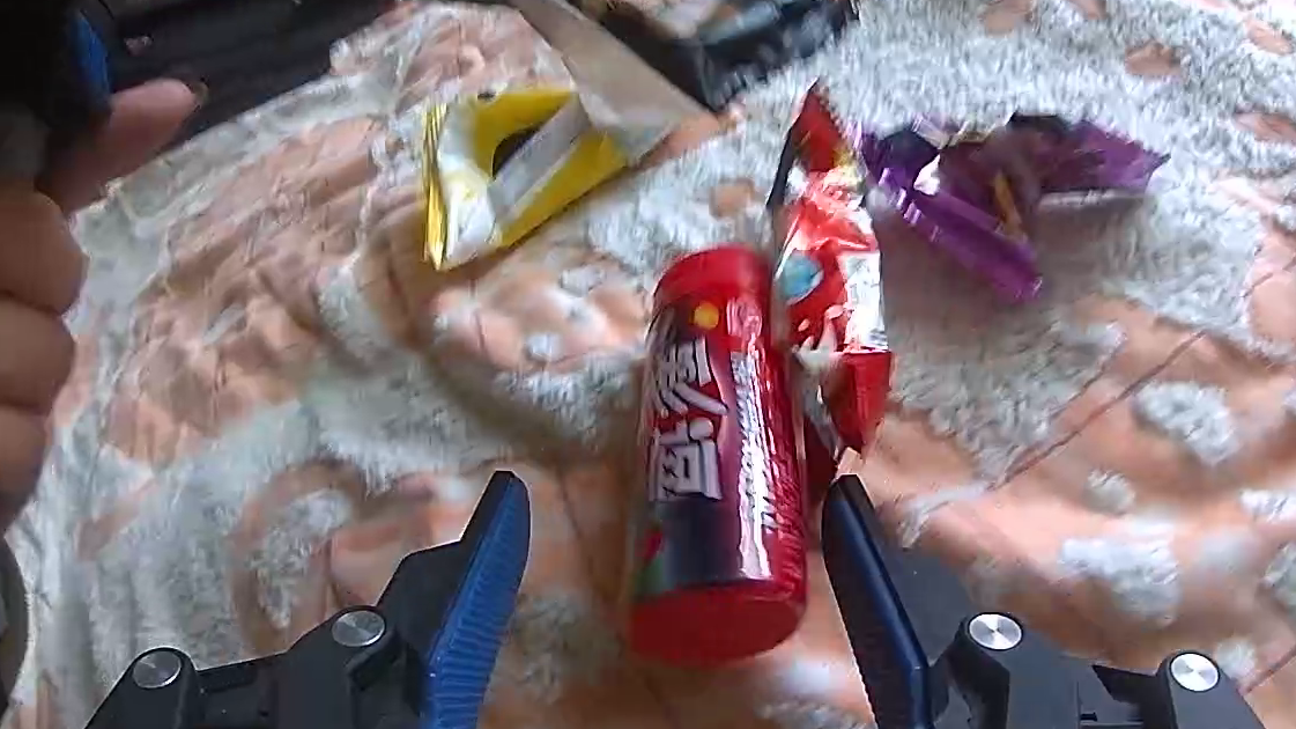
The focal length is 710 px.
camera frame: the location of the red wrapper at 826,291 relative to the red cylindrical candy tube at 716,536, as left/right, up/down, forward/back distances? Give it in centimeters. Positive means right and up and forward. Answer in JSON.
Answer:
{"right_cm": 2.2, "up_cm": 4.0, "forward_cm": 2.2}
Do you think the red cylindrical candy tube is too wide for the gripper fingers if they open to 5 centimeters? Answer in JSON.
Answer:
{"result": false}
